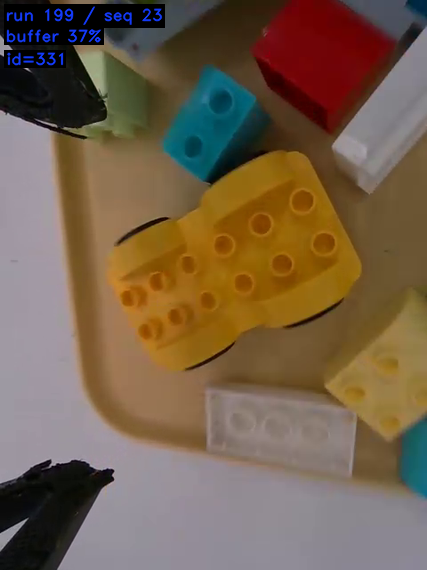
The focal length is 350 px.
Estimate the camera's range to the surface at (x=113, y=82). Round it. 13 cm.
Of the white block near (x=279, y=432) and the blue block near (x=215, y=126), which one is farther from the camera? The white block.
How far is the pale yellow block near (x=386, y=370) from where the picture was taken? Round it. 12 cm.
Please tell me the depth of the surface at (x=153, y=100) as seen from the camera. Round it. 15 cm.
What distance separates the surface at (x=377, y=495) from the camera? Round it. 16 cm.
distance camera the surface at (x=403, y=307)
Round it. 13 cm.
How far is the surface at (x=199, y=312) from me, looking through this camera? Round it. 14 cm.
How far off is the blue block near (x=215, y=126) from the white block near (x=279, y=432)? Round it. 13 cm.
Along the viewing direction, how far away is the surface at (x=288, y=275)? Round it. 12 cm.
